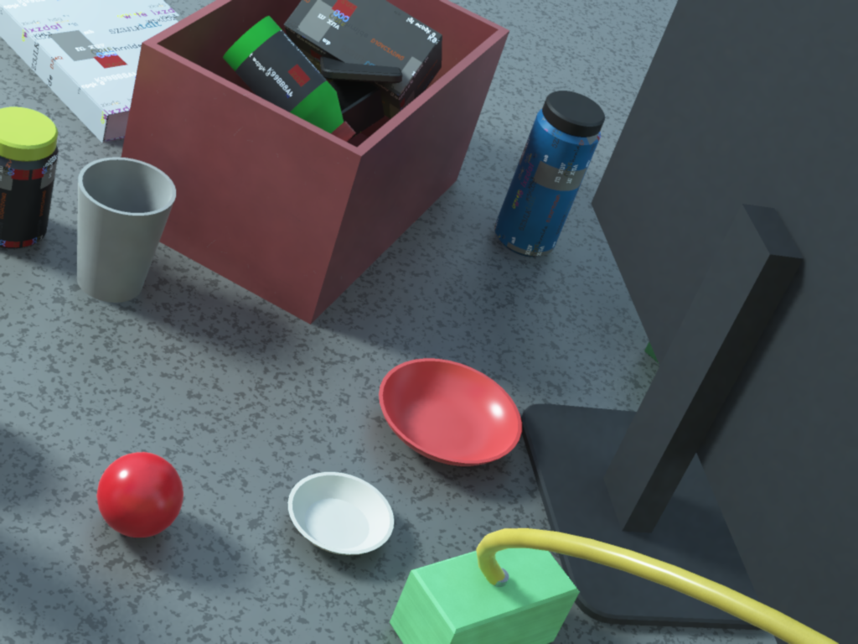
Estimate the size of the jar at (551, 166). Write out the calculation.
Actual size ≈ 15.9 cm
Edge pixels: (517, 253), (581, 94)
Size in the image = √((581 − 517)² + (253 − 94)²) = 171 px
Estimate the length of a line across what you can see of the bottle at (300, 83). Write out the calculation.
Actual size ≈ 4.4 cm
Edge pixels: (276, 105), (316, 69)
Size in the image = √((316 − 276)² + (105 − 69)²) = 54 px
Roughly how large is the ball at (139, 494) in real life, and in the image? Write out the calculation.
Actual size ≈ 5.5 cm
Edge pixels: (121, 532), (159, 456)
Size in the image = √((159 − 121)² + (532 − 456)²) = 85 px
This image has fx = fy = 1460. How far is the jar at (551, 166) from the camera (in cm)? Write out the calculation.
Depth = focal length × actual size / size in the image = 1460 × 15.9 / 171 = 135.8 cm
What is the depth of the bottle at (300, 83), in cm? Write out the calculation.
Depth = focal length × actual size / size in the image = 1460 × 4.4 / 54 = 119.0 cm
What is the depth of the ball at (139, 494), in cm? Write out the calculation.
Depth = focal length × actual size / size in the image = 1460 × 5.5 / 85 = 94.5 cm
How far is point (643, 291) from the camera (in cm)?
117.4
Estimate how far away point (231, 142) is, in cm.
115.0
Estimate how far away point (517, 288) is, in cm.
132.9
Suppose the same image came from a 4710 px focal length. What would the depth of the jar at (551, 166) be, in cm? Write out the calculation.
Depth = focal length × actual size / size in the image = 4710 × 15.9 / 171 = 437.9 cm
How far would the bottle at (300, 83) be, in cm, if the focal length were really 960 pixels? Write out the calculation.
Depth = focal length × actual size / size in the image = 960 × 4.4 / 54 = 78.2 cm
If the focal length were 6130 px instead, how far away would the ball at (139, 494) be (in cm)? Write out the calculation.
Depth = focal length × actual size / size in the image = 6130 × 5.5 / 85 = 396.6 cm
